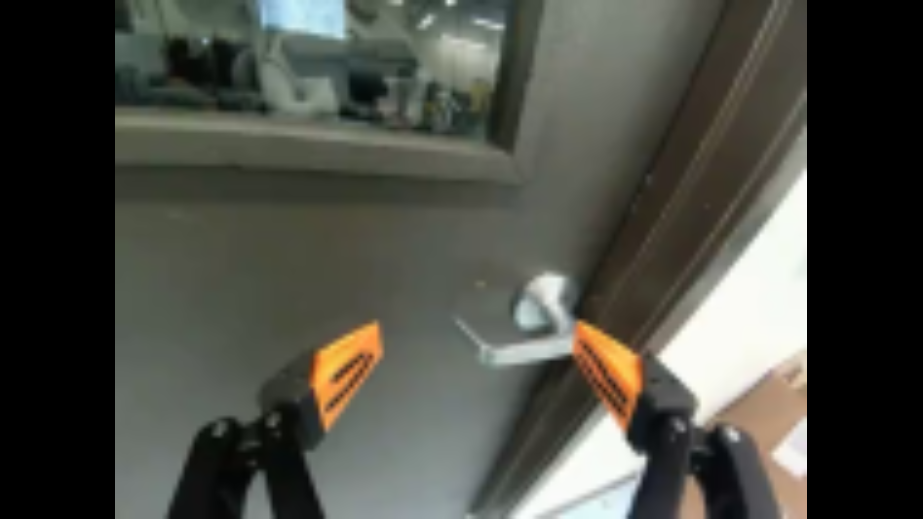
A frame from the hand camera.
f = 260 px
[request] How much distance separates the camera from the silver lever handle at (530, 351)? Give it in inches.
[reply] 9.8 in
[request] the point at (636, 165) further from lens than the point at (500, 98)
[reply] yes
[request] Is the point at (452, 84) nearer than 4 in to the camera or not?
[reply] no
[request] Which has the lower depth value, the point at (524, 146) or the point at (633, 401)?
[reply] the point at (633, 401)
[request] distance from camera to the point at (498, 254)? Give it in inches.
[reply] 10.0 in
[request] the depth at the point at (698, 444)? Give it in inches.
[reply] 3.9 in
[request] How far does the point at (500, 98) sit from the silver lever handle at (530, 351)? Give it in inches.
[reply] 8.5 in
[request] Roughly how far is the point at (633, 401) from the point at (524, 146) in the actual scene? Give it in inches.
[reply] 6.9 in
